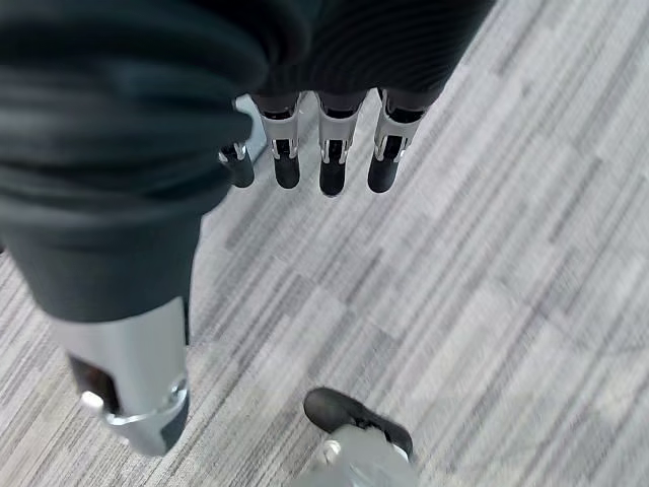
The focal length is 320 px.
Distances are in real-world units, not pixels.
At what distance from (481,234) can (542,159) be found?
0.169 meters

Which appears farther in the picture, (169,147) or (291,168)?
(291,168)

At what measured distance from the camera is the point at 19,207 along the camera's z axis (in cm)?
3.9

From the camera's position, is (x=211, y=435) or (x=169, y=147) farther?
(x=211, y=435)

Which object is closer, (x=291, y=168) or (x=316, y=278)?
(x=291, y=168)

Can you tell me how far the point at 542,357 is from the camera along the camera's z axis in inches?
20.19

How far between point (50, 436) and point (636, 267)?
112.4cm

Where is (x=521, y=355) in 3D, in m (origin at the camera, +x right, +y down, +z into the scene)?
(0.343, 0.156, 0.519)

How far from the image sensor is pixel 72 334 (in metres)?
0.053

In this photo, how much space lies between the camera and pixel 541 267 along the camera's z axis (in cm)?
53.6

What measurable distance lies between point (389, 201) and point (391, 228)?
0.054 meters

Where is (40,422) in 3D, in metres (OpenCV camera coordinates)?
(-0.564, 0.343, 0.668)

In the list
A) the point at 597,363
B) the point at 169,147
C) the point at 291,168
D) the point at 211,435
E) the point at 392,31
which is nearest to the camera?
the point at 169,147

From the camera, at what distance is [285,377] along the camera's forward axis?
575mm

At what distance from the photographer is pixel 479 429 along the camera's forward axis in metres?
0.510

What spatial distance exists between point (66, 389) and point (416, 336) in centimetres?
71.5

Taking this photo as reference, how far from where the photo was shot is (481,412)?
1.686ft

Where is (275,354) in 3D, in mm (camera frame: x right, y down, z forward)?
(-62, 175, 587)

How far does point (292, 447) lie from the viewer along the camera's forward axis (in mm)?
549

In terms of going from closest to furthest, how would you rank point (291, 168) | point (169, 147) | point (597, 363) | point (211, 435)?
1. point (169, 147)
2. point (291, 168)
3. point (597, 363)
4. point (211, 435)

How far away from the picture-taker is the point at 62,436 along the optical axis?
647mm

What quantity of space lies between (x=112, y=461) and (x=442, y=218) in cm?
77.0

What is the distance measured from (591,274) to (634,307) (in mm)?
77
